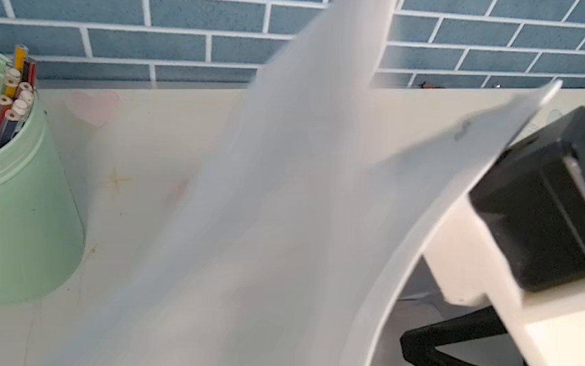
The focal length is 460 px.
Question: Say the depth of the spot at pixel column 450, row 62.
A. 65.2 centimetres B. 39.6 centimetres
Answer: A

Question: Depth estimate for the spot at pixel column 9, row 74, please.
A. 30.6 centimetres B. 3.2 centimetres C. 14.5 centimetres D. 6.9 centimetres
Answer: A

Question: Along the viewing direction, how far away is the spot at pixel column 78, row 292?
A. 41.2 centimetres B. 89.2 centimetres
Answer: A

Question: Give me the range from the camera to the spot at pixel column 425, row 8.
A. 57.5 centimetres B. 225.1 centimetres C. 445.5 centimetres D. 113.8 centimetres
Answer: A

